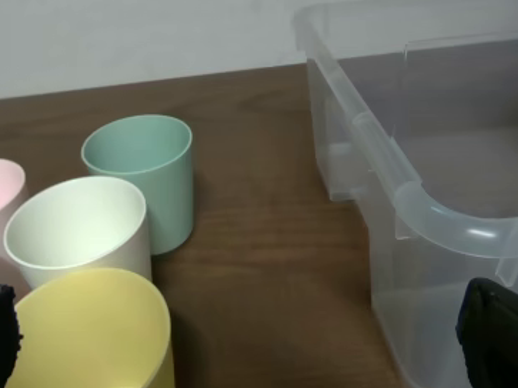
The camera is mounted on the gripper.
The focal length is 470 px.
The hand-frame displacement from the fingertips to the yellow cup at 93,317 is 7 centimetres to the left, 10 centimetres down and 9 centimetres forward.
